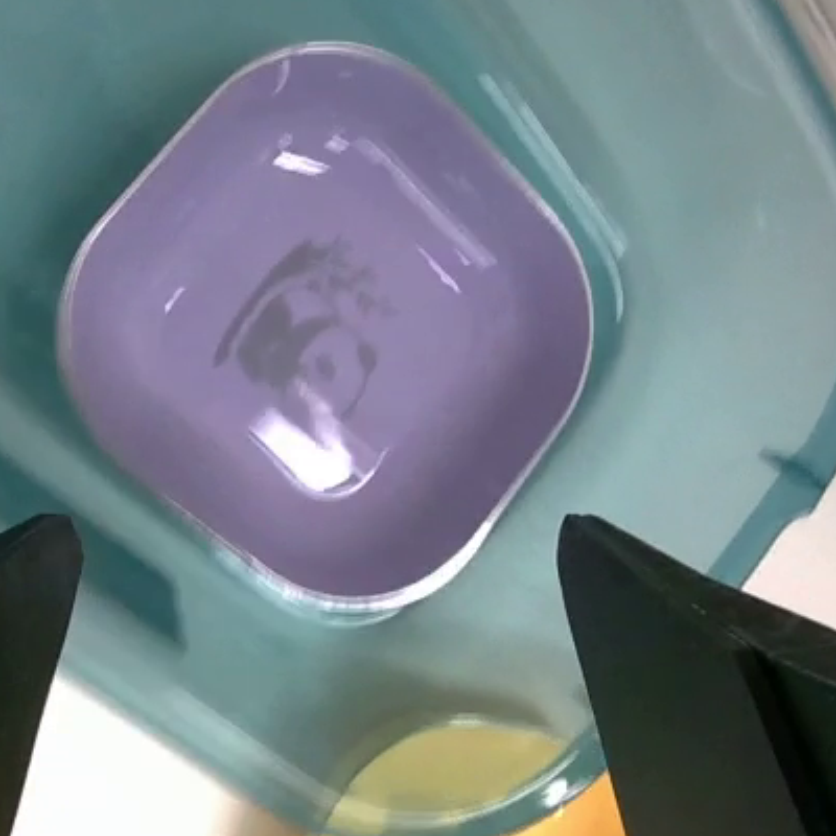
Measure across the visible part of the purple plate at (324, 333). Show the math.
Actual span ≈ 15.5 cm
Edges: (145, 172), (528, 470)
Apparent span = √((528 - 145)² + (470 - 172)²) = 485 px
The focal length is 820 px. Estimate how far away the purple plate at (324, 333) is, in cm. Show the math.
Distance = focal length × actual span / apparent span = 820 × 15.5 / 485 = 26.2 cm
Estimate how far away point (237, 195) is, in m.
0.259
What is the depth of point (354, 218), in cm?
27.3
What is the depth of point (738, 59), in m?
0.246
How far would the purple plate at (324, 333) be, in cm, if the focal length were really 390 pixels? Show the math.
Distance = focal length × actual span / apparent span = 390 × 15.5 / 485 = 12.5 cm
